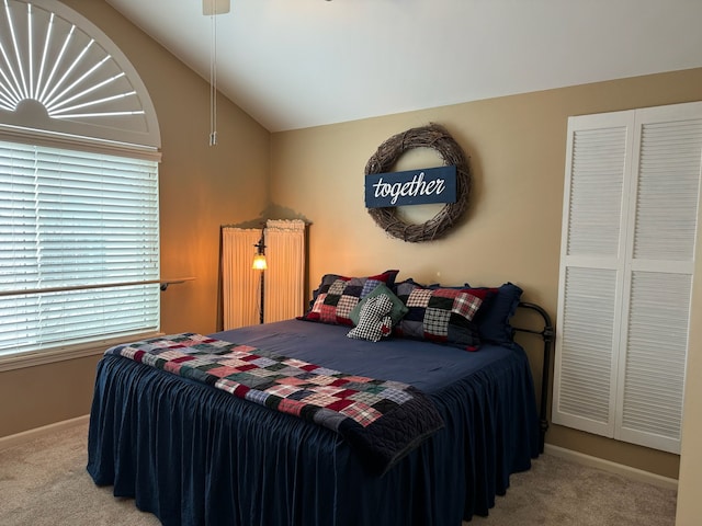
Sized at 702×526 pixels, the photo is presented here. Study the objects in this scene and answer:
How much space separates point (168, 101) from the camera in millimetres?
3539

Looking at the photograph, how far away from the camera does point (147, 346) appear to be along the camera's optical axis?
2430mm

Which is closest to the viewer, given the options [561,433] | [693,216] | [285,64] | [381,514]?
[381,514]

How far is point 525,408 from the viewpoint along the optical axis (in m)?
2.68

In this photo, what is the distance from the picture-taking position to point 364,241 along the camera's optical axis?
371cm

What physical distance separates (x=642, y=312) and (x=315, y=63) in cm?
258

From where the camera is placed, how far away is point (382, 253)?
360cm

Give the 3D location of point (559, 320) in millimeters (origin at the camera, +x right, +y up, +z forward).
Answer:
(1259, -347, 2816)

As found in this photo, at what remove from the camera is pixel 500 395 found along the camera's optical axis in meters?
2.41

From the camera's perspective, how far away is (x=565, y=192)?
9.05 ft

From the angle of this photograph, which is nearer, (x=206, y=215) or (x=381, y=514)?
(x=381, y=514)

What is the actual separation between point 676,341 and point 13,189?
3.89 meters

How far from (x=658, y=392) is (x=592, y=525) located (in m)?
0.81

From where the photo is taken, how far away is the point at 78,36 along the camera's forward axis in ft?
10.0

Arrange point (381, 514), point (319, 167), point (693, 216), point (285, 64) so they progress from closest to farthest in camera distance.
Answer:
point (381, 514)
point (693, 216)
point (285, 64)
point (319, 167)

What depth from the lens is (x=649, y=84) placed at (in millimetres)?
2504

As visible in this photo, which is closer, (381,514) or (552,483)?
(381,514)

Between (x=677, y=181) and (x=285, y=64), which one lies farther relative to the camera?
(x=285, y=64)

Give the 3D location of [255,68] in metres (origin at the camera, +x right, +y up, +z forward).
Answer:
(-0.72, 1.45, 3.49)

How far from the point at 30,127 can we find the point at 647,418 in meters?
3.98

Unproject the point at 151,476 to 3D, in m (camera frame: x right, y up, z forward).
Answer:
(-0.93, -0.99, 2.18)

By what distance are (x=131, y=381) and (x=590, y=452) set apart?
2585 mm

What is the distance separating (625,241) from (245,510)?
7.62 feet
